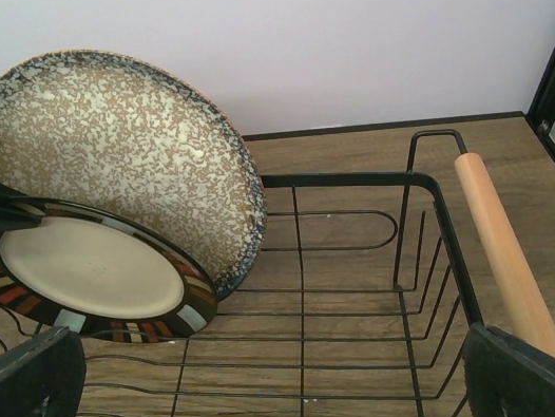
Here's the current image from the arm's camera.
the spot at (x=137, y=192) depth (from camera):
36.9 cm.
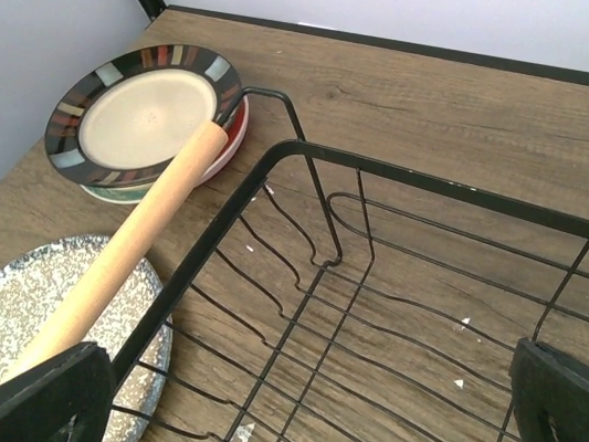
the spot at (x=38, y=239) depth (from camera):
52.2 cm.
